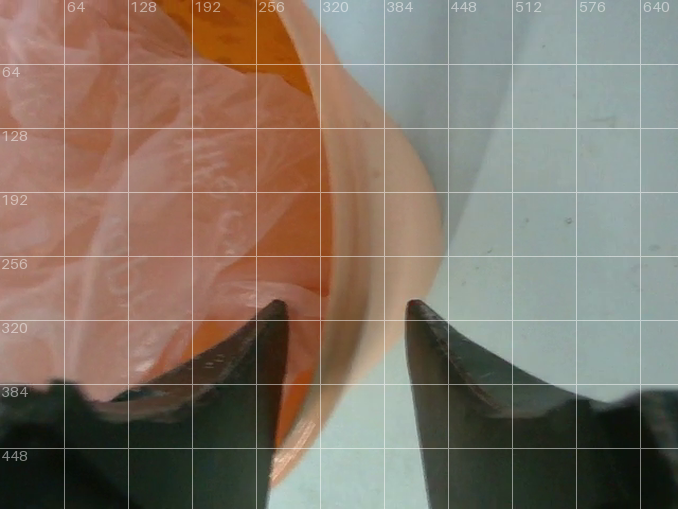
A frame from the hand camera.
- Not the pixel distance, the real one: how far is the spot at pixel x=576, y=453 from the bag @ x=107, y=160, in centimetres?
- About 19cm
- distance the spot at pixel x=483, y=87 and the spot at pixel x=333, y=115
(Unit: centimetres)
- About 25cm
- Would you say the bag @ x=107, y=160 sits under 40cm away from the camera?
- Yes
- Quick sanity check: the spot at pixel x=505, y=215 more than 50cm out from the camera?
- No
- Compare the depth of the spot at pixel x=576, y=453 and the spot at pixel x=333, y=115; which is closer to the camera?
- The spot at pixel x=576, y=453
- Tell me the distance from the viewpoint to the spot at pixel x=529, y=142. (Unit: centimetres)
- About 32cm
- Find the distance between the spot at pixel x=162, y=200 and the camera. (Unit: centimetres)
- About 17cm
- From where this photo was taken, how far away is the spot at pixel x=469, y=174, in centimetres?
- About 34cm
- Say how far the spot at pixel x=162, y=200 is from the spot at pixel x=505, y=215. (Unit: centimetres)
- About 25cm
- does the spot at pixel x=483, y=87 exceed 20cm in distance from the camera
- Yes
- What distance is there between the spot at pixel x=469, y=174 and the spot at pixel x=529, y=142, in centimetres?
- About 5cm
